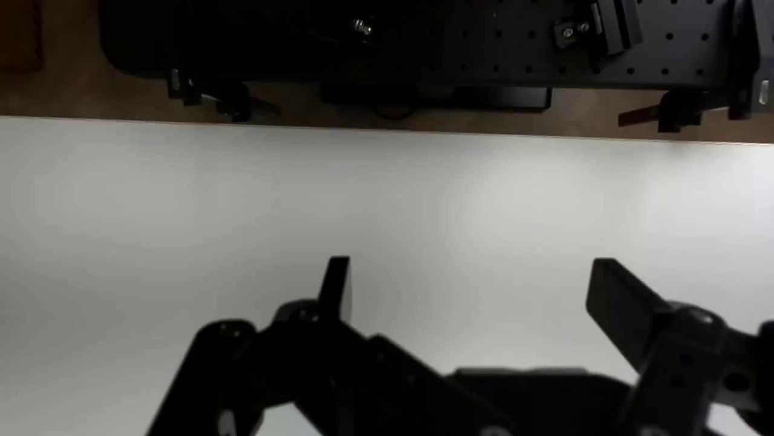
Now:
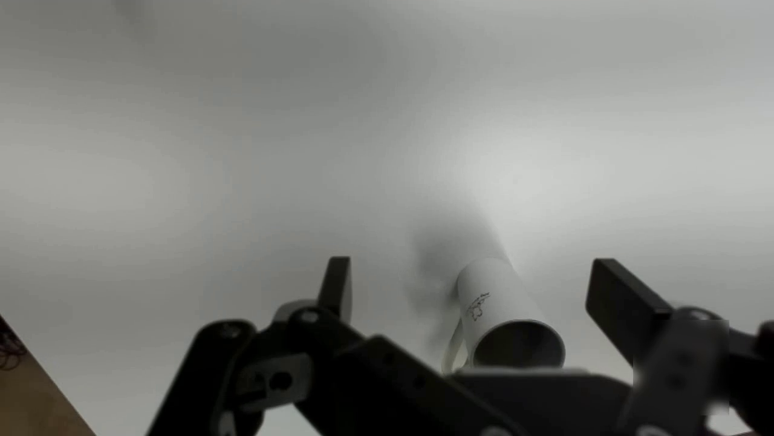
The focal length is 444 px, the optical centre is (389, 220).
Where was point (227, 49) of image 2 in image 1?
[256, 245]
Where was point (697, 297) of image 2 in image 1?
out of view
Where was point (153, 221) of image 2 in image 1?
[141, 341]
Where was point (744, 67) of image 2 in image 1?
hidden
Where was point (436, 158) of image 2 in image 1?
hidden
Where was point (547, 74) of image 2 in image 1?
[484, 348]
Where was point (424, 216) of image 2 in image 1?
hidden
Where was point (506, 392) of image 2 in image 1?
on the gripper
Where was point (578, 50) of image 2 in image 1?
[511, 341]
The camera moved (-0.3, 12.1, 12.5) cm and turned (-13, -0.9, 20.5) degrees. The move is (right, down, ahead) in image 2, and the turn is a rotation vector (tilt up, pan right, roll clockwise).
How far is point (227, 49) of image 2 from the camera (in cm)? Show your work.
In image 1: (256, 245)
Lens distortion: small
With the camera's turn undone = (256, 245) rotated by (13, 0.9, -20.5) degrees = (263, 190)
Parallax in y = 190 − 49 = 141 px
Pixels from centre = 190 − 220 = -30 px
Depth = (focal length × move down − pixels from centre × move ahead) ÷ parallax = (444 × 12.1 − (-30) × 12.5) ÷ 141 = (5372.4 − (-375)) ÷ 141 = 5747.4 ÷ 141 = 40.8 cm
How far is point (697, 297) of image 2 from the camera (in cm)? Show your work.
In image 1: out of view, so can't triangulate
Estimated depth ≈ 52.2 cm
